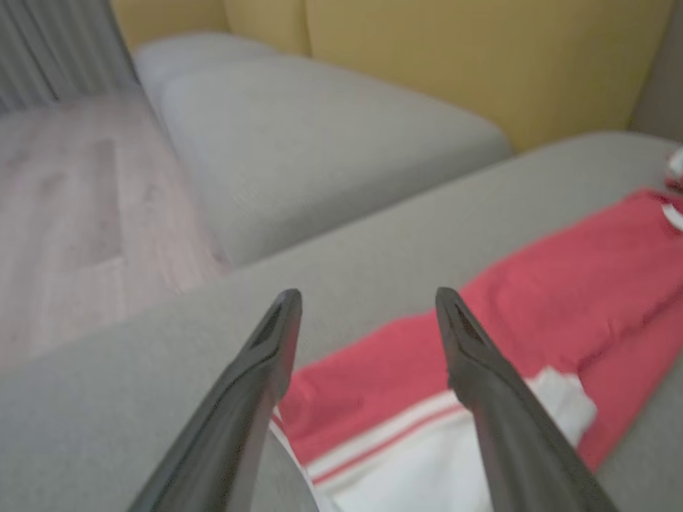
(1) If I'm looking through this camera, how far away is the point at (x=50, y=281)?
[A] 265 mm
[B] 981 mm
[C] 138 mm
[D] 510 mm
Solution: B
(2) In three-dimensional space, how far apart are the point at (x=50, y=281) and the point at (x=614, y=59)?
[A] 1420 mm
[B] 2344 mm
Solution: A
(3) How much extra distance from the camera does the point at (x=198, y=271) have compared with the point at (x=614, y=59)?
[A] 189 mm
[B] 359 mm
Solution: B
